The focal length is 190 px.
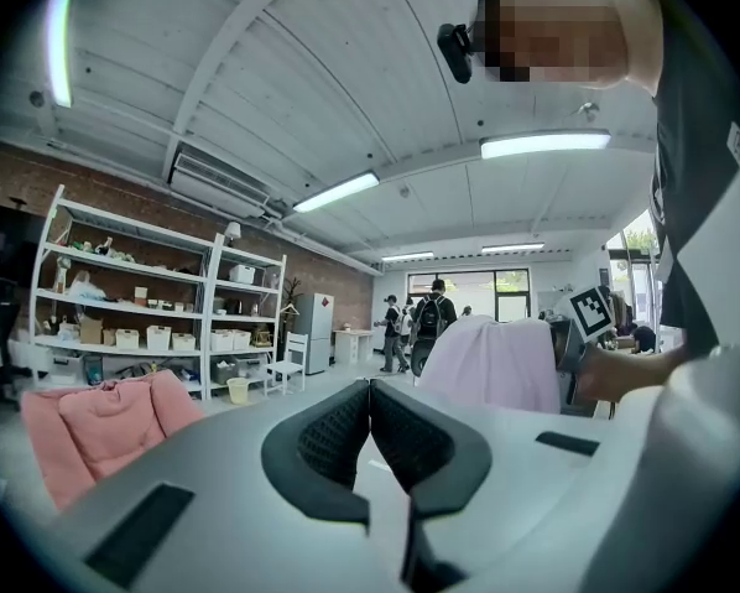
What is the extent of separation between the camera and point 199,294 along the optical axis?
2208 millimetres

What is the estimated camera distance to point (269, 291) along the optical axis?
270.6 cm

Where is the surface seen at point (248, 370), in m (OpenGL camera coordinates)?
(-1.776, -1.103, -2.365)

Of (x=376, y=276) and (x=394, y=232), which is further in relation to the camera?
(x=376, y=276)

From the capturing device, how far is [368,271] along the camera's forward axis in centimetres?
577.8

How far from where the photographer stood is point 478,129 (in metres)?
1.330

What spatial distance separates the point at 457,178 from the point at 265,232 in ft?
11.338

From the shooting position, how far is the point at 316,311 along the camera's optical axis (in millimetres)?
3613

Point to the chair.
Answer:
[93,427]

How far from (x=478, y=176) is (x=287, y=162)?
2539 mm

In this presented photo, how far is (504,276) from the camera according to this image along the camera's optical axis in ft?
15.697

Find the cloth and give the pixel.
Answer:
[493, 367]

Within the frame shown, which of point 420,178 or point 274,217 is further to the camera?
point 274,217

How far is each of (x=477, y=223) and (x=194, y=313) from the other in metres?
4.813

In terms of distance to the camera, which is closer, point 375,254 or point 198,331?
point 198,331

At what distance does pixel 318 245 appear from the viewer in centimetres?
389.5

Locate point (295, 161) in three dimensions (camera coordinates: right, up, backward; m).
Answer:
(-0.969, 1.738, -1.987)

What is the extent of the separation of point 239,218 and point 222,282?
1.362 metres

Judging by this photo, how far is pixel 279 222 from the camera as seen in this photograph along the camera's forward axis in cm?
304.8
